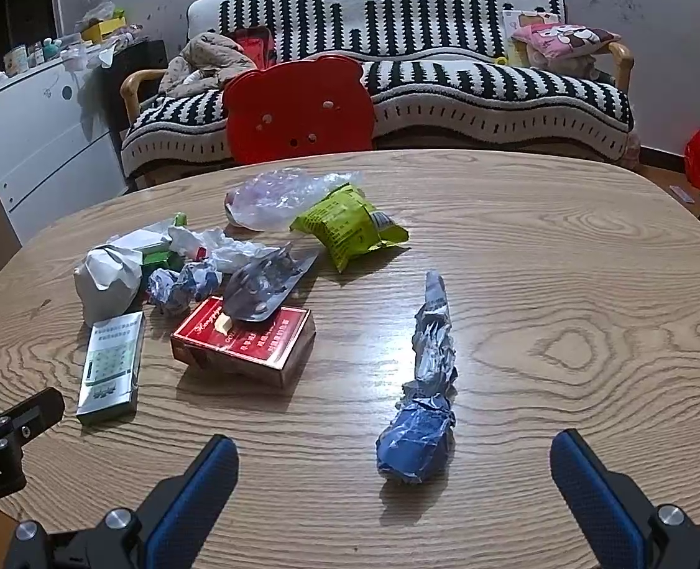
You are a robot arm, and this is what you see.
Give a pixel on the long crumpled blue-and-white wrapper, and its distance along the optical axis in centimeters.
x=424, y=383, 19.9 centimeters
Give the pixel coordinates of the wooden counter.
x=579, y=271
